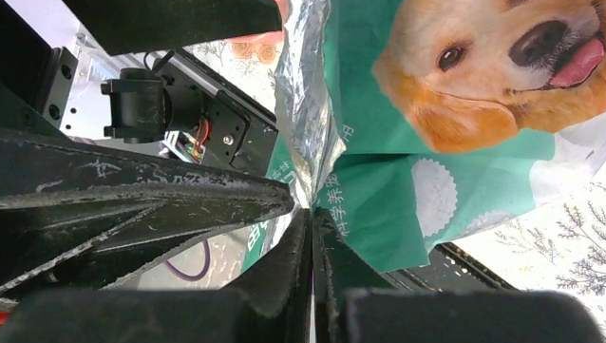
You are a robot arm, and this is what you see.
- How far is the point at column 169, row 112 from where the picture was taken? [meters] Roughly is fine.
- The point at column 169, row 112 sits about 0.54 m away.
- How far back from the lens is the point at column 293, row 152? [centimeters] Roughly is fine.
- It's about 13 cm away.
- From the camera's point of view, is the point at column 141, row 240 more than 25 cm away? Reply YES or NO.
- NO.
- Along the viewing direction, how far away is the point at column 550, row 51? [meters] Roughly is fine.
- It's roughly 0.15 m from the lens.
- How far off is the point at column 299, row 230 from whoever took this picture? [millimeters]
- Roughly 116 mm from the viewpoint.
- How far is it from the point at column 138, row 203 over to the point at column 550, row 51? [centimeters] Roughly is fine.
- Roughly 15 cm in a straight line.
